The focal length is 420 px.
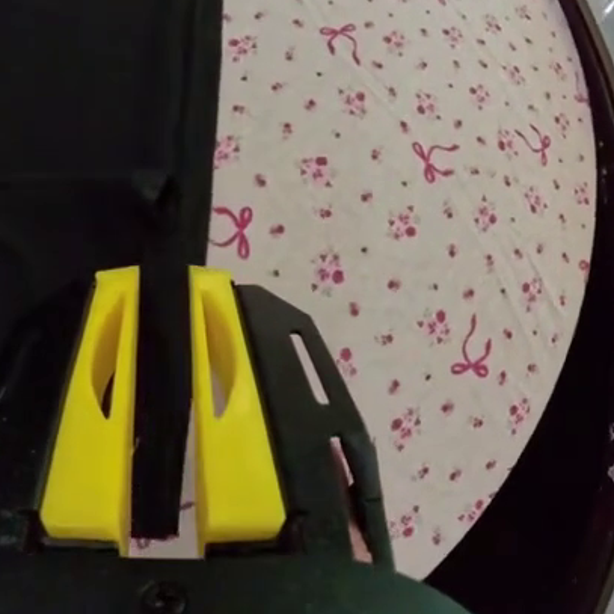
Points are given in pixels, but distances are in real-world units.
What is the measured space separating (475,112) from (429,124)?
0.126 ft

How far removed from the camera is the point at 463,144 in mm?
227

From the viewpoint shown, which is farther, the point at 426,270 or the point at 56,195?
the point at 426,270

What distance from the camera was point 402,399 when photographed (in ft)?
0.664

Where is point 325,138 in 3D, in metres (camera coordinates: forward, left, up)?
(0.203, -0.012, 0.082)

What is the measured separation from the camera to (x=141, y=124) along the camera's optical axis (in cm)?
17.7

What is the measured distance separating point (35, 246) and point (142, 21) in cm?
13.6

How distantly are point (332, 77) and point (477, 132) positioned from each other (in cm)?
9.0

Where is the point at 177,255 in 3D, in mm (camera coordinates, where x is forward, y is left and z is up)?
(177, 56, 22)

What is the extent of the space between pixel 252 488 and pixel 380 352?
0.141 m

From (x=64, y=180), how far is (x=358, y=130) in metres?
0.149

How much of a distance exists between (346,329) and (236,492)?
13.6 cm

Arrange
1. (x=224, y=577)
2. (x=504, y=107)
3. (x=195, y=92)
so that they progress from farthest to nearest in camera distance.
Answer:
(x=504, y=107), (x=195, y=92), (x=224, y=577)

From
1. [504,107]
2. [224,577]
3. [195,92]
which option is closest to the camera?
[224,577]

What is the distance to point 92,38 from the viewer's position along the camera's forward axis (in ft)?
0.569

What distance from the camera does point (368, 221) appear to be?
0.205 metres

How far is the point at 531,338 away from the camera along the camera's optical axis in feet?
0.747

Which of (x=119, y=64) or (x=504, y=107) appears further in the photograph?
(x=504, y=107)

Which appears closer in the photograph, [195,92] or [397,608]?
[397,608]

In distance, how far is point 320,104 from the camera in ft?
0.672

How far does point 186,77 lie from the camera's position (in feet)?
0.608

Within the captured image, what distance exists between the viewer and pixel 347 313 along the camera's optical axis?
198 mm

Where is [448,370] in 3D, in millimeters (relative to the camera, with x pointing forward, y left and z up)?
(211, -72, -31)
